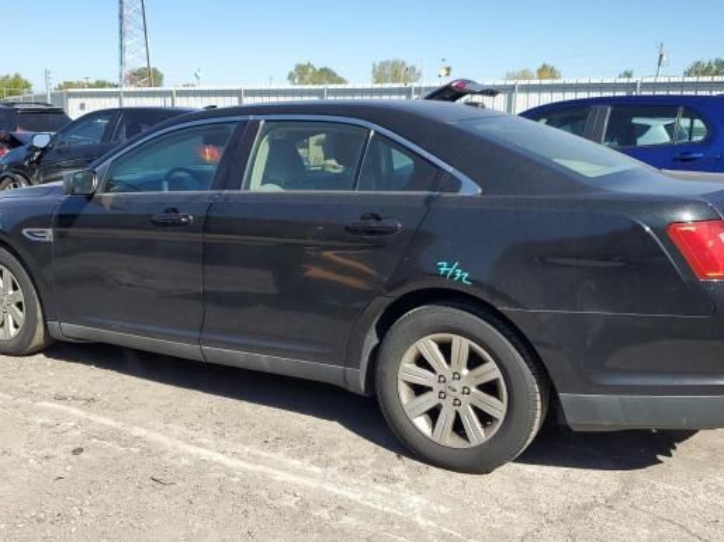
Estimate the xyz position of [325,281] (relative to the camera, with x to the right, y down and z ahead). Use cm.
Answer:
(-17, 5, 369)

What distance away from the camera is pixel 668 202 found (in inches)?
118

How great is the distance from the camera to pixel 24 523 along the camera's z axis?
3139 mm

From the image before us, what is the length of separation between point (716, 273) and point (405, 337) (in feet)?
4.31

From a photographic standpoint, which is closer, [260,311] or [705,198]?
[705,198]

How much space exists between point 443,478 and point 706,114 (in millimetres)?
4714

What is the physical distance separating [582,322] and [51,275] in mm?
3251

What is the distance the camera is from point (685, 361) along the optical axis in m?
2.99

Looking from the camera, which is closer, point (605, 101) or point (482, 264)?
point (482, 264)

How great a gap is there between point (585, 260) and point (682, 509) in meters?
1.10

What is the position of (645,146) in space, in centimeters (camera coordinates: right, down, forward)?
(256, -112, 691)

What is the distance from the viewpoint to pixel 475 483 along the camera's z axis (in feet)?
11.1

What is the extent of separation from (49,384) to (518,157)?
310 cm

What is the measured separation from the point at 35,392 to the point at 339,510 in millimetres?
2269

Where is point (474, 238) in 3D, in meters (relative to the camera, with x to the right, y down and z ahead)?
(0.48, -0.14, 3.30)

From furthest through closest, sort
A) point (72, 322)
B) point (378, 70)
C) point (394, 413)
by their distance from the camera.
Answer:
point (378, 70) → point (72, 322) → point (394, 413)

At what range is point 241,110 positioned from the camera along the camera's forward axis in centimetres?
425

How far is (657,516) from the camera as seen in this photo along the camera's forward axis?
310 centimetres

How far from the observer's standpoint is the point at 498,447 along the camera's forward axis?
3.34 meters

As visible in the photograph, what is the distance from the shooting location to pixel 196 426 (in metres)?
4.06

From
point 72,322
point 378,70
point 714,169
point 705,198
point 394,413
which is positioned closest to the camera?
point 705,198

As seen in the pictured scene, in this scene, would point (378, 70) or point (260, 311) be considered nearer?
point (260, 311)

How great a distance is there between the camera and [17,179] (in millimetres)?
11356
